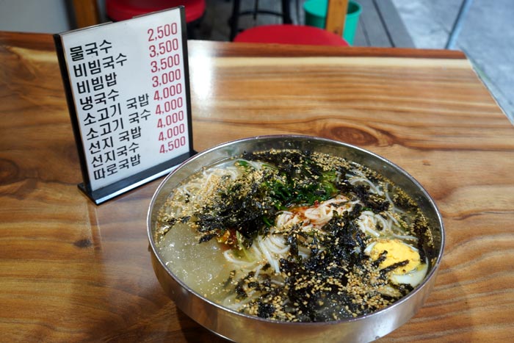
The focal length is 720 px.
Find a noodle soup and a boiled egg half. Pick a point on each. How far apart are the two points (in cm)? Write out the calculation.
Noodle soup: at (295, 236), depth ~ 55.1 cm
Boiled egg half: at (397, 256), depth ~ 54.3 cm
Difference across the image ~ 7.8 cm
Depth difference = 55.1 - 54.3 = 0.8 cm
Distance = sqrt(difference across the image**2 + depth difference**2) = sqrt(7.8**2 + 0.8**2) = 7.8 cm
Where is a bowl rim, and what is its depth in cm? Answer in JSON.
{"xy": [279, 322], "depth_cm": 45.7}
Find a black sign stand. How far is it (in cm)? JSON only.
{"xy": [155, 131], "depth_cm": 65.1}
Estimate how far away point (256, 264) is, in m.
0.54
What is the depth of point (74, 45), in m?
0.56
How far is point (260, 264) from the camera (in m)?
0.54
